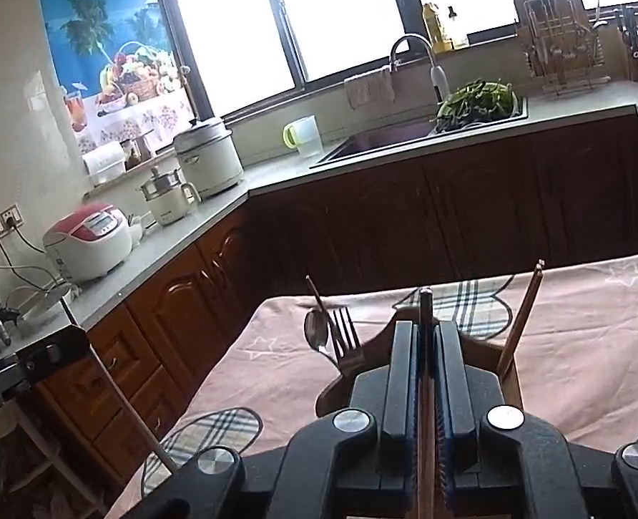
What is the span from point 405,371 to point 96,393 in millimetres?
1227

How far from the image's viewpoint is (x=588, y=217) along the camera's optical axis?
1218 millimetres

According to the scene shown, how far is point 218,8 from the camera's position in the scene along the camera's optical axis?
2.209m

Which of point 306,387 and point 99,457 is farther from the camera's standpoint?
point 99,457

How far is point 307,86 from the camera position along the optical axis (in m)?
2.191

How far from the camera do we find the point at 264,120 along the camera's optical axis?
223.1cm

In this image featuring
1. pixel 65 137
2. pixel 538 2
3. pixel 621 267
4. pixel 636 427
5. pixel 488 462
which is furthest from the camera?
pixel 65 137

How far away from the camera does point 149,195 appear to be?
166.8 cm

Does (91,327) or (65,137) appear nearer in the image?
(91,327)

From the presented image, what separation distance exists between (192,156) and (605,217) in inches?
63.55

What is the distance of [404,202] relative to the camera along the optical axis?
1480mm

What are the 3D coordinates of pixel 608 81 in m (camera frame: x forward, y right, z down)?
(1.289, 1.060, -0.667)

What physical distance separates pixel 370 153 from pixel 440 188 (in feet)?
0.917

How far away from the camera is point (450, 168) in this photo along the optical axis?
134.8 centimetres

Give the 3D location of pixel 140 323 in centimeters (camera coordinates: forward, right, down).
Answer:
(125.1, -54.7, 19.8)

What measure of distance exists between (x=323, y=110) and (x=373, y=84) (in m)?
0.295

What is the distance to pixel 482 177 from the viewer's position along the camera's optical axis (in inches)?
51.90
